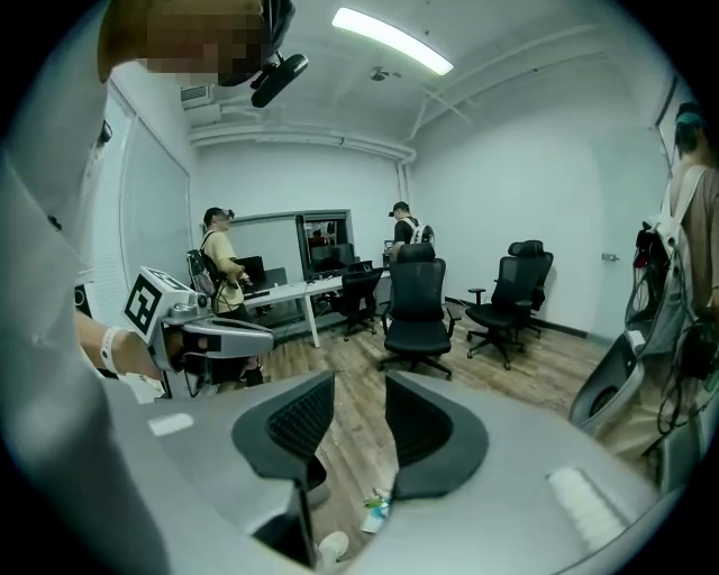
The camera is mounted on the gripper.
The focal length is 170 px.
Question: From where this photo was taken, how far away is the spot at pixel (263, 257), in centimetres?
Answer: 227.0 cm

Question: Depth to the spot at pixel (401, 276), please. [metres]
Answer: 1.586 m

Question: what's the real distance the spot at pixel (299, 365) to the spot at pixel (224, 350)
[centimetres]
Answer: 183.1 cm

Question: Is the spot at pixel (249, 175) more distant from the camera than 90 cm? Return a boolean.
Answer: true

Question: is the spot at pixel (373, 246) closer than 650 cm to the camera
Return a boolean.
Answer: true

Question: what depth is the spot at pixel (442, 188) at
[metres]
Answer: 2.548 m

